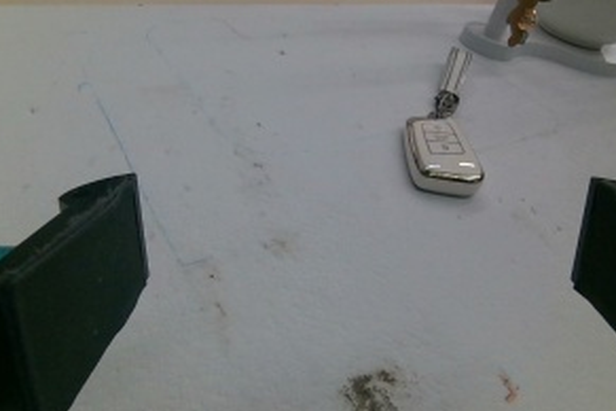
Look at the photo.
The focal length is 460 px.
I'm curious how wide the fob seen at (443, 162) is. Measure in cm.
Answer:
I'd estimate 4.0 centimeters.
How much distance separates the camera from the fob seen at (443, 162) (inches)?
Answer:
Depth: 10.3 inches.
